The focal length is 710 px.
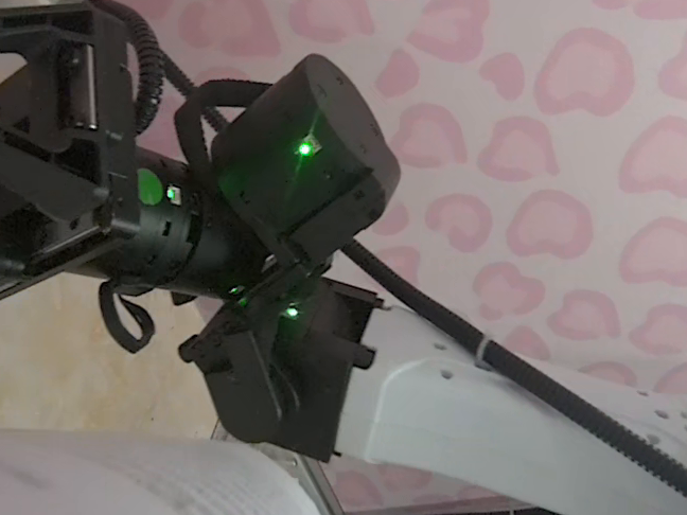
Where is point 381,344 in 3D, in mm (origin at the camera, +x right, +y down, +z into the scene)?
(17, 37, 326)

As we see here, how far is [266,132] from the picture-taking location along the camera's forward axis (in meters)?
0.292

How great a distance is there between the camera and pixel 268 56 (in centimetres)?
57.4

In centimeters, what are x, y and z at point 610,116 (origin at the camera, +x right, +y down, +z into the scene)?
(20.9, -10.4, 56.3)

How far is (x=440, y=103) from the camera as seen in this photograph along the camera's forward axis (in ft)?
1.890

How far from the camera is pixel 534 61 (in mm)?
547

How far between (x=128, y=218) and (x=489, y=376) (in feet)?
0.558

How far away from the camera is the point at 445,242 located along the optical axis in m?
0.647

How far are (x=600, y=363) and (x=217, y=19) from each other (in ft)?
1.510

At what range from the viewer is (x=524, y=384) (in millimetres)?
315

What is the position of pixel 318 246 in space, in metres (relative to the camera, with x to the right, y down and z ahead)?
(-0.011, -0.005, 0.311)

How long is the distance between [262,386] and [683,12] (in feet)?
1.334

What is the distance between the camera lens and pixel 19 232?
26.3cm

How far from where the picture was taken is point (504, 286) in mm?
664

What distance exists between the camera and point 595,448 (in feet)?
1.013
